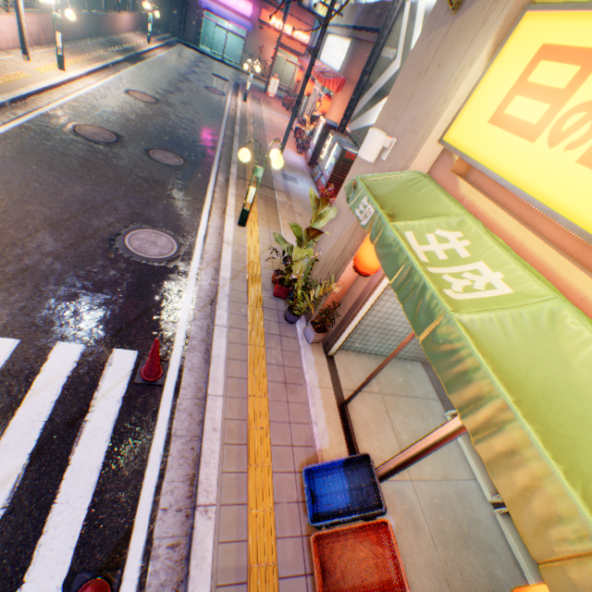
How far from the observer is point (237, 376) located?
4.80 meters

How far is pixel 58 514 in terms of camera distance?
10.1 ft

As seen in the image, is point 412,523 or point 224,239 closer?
point 412,523

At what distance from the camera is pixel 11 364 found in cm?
388

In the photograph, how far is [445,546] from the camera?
4145 mm

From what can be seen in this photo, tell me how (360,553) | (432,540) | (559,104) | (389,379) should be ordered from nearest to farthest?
(559,104)
(360,553)
(432,540)
(389,379)

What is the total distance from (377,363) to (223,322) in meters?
3.34

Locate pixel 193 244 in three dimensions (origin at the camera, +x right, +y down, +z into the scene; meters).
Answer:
(-2.47, -1.24, 7.16)

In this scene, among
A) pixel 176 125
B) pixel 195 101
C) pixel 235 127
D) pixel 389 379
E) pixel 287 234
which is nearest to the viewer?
pixel 389 379

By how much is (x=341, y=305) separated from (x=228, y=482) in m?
3.37

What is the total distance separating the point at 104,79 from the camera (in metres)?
13.2

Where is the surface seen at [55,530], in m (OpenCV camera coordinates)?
(-2.43, 2.37, 2.99)

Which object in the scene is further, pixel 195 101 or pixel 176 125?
pixel 195 101

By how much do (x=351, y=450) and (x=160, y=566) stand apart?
9.09 feet

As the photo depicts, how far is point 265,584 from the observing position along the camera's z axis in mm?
3146

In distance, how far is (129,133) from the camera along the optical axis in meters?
10.2

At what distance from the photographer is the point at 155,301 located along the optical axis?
18.1 ft

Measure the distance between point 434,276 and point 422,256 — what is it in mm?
295

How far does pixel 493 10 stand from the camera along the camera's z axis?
3.27m

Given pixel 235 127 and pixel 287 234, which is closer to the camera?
pixel 287 234

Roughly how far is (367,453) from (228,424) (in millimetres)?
1931

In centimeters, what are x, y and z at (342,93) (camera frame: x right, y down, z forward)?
(232, -1006, 1473)

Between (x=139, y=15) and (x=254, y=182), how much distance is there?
24.0 meters
